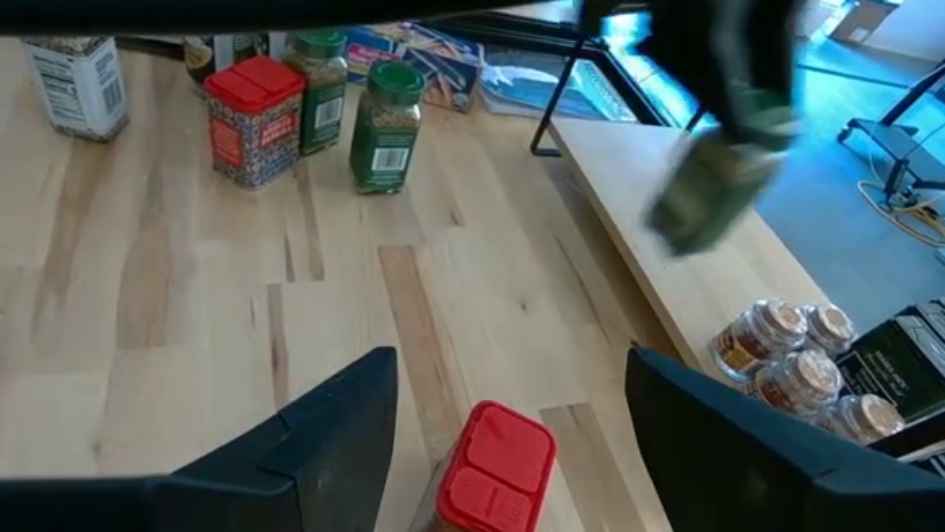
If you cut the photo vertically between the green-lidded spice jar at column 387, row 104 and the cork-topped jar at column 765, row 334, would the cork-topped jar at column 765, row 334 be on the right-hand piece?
Yes.

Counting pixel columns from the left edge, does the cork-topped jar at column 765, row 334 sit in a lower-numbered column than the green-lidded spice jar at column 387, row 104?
No.

